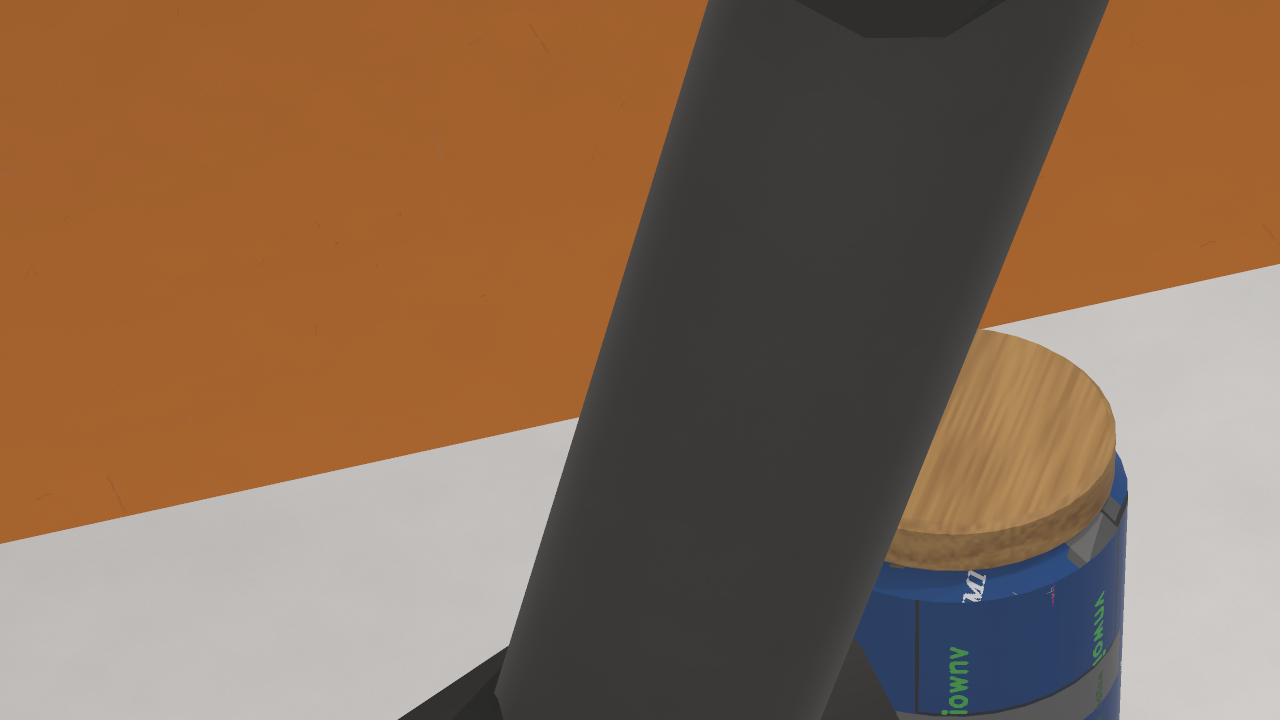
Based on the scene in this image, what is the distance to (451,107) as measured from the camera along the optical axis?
2.63 meters

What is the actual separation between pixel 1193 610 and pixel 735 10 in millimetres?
543

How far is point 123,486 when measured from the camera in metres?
2.39

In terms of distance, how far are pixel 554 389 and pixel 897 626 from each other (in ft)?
4.15

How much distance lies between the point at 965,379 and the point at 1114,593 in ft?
0.21

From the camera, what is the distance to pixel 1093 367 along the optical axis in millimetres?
1439

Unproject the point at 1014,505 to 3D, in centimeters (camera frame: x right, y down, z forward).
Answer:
(8.7, 3.4, 116.7)

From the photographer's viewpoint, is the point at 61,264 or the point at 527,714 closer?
the point at 527,714

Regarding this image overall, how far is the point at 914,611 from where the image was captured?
1.17 meters

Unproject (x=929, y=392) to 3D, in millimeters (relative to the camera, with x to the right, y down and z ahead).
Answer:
(52, 6, 904)

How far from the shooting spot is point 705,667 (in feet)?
3.14

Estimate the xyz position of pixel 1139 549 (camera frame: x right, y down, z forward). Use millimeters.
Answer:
(137, 52, 1374)

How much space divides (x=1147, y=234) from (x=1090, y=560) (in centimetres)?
135.4

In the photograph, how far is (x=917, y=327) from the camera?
2.887 ft

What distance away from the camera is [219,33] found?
2.69 m

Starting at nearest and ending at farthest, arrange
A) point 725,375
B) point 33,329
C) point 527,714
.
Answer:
point 725,375
point 527,714
point 33,329

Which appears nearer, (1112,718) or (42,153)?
(1112,718)

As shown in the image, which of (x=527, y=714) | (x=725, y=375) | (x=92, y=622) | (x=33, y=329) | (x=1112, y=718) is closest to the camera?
(x=725, y=375)

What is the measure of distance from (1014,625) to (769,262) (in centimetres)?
32.7

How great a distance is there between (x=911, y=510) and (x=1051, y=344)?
29.0 centimetres

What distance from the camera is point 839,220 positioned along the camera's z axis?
0.85 metres

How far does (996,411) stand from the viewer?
1.19 meters
